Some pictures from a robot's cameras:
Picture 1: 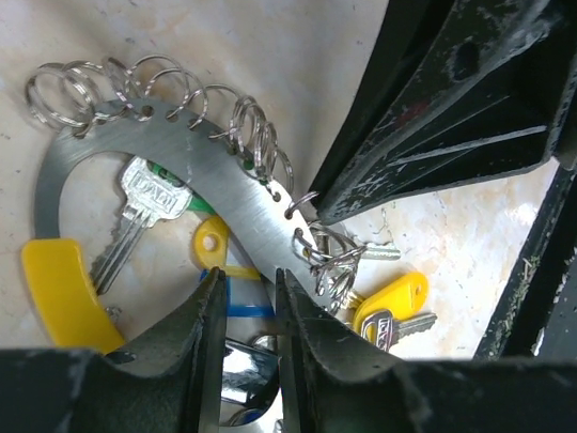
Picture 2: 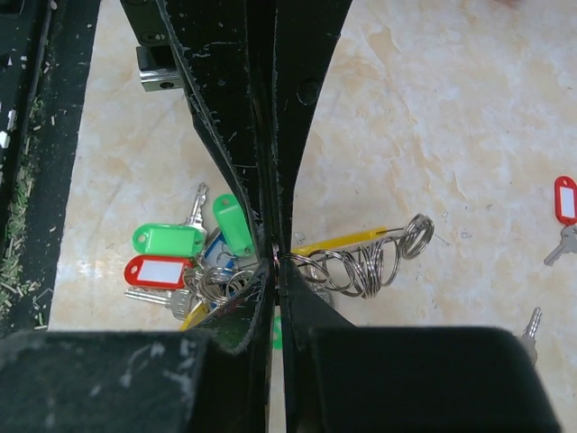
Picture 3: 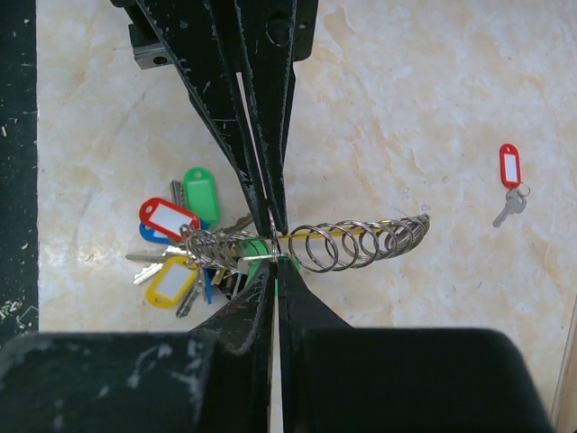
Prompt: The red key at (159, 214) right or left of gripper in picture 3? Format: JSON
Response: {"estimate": "left"}

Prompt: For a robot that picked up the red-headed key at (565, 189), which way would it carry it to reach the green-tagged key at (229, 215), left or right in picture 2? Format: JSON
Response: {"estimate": "left"}

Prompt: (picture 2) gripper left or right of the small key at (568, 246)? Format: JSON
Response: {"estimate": "left"}

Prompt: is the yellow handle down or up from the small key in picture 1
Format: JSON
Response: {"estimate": "down"}

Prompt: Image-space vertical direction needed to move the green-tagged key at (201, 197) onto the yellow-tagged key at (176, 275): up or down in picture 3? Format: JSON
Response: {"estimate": "down"}

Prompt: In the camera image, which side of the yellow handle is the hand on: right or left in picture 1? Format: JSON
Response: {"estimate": "right"}

